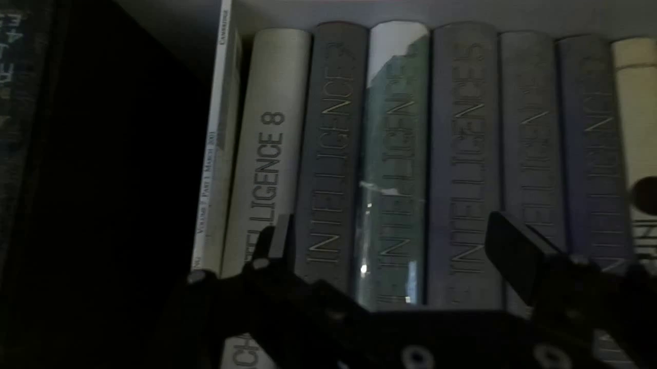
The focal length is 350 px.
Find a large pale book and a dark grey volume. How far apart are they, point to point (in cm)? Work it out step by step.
Large pale book: at (393, 182), depth ≈ 21.0 cm
Dark grey volume: at (464, 282), depth ≈ 19.9 cm
Gap in the image plane ≈ 6.8 cm
Depth gap = 21.0 - 19.9 = 1.1 cm
Straight-line distance = √(gap in the image plane² + depth gap²) = √(6.8² + 1.1²) = 6.9 cm
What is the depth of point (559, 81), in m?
0.227
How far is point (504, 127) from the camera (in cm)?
21.9
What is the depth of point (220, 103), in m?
0.197
